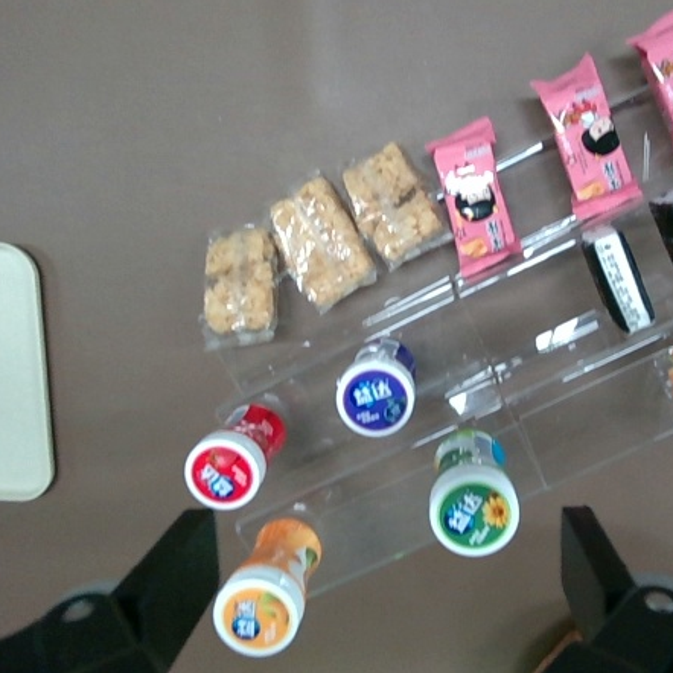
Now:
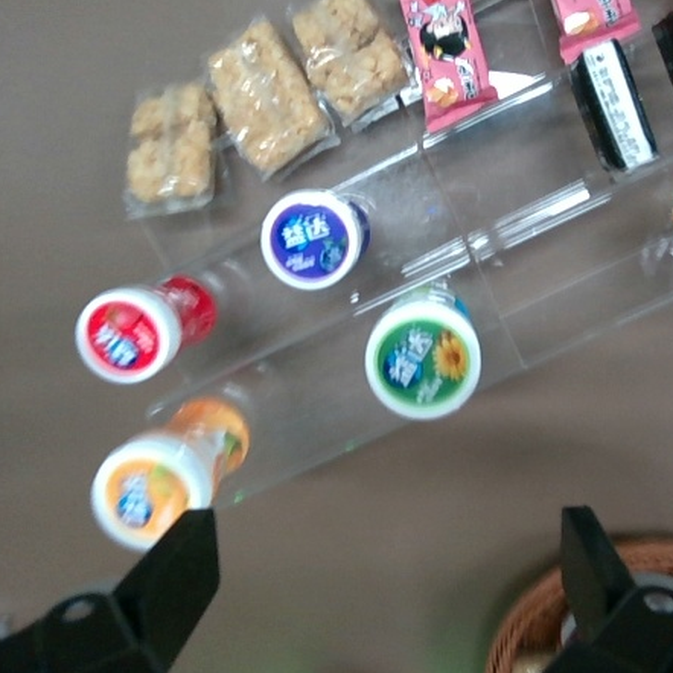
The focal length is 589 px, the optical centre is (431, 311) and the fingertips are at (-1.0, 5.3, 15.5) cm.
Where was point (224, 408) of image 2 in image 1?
[302, 526]
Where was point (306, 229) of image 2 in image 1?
[373, 391]
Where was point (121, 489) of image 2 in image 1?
[236, 611]
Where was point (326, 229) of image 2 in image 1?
[389, 390]
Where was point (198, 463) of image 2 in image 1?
[295, 587]
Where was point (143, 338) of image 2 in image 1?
[239, 475]
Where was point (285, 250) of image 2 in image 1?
[356, 407]
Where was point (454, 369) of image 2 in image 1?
[499, 519]
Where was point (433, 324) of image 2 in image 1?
[482, 487]
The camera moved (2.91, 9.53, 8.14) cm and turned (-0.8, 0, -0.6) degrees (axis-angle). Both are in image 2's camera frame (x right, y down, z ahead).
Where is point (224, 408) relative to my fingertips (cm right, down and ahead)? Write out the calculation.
Match in image 1: (302, 526)
Lens distortion: small
Corrected for the turn = (302, 526) rotated by (0.8, 0, 0.6) degrees = (300, 515)
Disparity in y = 515 - 408 = 107 px
Pixels from centre = 515 - 311 = 204 px
Depth = (focal length * move down - pixels from centre * move ahead) / disparity = (589 * 9.53 - 204 * 8.14) / 107 = (5613.17 - 1660.56) / 107 = 3952.61 / 107 = 36.9 cm
Right of the camera = (x - centre x) * depth / focal length = (224 - 431) * 36.9 / 589 = -13.0 cm
Down from the camera = (y - centre y) * depth / focal length = (408 - 311) * 36.9 / 589 = 6.1 cm
From the fingertips = (right, down, depth) - fingertips = (-13.0, 6.1, 36.9) - (-1.0, 5.3, 15.5) = (-12.0, 0.8, 21.4) cm
Would closing now pinch that exact spot? no
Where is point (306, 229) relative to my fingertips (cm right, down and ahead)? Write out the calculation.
Match in image 1: (373, 391)
Lens distortion: small
Corrected for the turn = (373, 391) rotated by (0.8, 0, 0.6) degrees = (372, 382)
Disparity in y = 382 - 229 = 153 px
Pixels from centre = 382 - 311 = 71 px
Depth = (focal length * move down - pixels from centre * move ahead) / disparity = (589 * 9.53 - 71 * 8.14) / 153 = (5613.17 - 577.94) / 153 = 5035.23 / 153 = 32.9 cm
Right of the camera = (x - centre x) * depth / focal length = (306 - 431) * 32.9 / 589 = -7.0 cm
Down from the camera = (y - centre y) * depth / focal length = (229 - 311) * 32.9 / 589 = -4.6 cm
From the fingertips = (right, down, depth) - fingertips = (-7.0, -4.6, 32.9) - (-1.0, 5.3, 15.5) = (-6.0, -9.9, 17.4) cm
Would closing now pinch that exact spot? no
